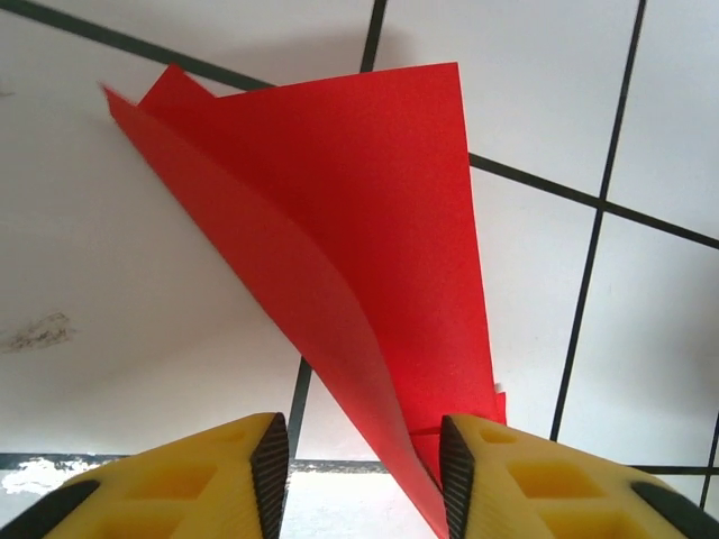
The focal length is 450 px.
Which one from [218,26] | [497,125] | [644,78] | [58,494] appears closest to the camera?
[58,494]

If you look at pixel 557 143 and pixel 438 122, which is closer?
pixel 438 122

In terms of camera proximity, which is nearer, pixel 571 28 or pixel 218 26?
pixel 218 26

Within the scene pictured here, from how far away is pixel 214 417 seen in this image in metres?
0.12

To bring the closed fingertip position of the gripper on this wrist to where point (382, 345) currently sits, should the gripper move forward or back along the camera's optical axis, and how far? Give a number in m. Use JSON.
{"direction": "forward", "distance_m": 0.036}

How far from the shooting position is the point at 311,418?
0.13 m

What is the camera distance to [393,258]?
12.9cm

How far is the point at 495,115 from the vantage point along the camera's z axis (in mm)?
142

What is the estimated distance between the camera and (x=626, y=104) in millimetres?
164

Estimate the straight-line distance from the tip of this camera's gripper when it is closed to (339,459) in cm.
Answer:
4.5

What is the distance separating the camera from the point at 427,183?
129 millimetres

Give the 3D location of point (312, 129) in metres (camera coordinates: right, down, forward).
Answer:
(-0.012, -0.038, 0.118)

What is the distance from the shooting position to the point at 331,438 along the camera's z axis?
0.13 m

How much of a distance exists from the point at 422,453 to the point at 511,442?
0.228ft

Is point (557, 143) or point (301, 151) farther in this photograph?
point (557, 143)

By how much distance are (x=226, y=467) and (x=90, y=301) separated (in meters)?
0.06

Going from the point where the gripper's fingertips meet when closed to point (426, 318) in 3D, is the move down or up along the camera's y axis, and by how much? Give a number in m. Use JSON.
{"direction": "up", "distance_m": 0.020}

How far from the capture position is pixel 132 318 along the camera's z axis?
0.11m

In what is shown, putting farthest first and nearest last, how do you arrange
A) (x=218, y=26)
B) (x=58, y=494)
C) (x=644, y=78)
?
1. (x=644, y=78)
2. (x=218, y=26)
3. (x=58, y=494)

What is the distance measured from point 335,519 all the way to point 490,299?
0.08 m

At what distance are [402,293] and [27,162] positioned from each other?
98mm

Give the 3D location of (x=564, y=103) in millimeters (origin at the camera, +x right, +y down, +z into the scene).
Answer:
(72, -58, 153)

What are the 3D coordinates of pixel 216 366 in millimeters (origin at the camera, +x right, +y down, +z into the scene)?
(-37, 25, 117)

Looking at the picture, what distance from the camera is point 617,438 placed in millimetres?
177

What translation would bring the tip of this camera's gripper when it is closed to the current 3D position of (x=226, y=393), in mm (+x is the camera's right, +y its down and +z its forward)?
(-36, -2, 25)

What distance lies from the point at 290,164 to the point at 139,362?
0.06 meters

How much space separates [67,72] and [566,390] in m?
0.18
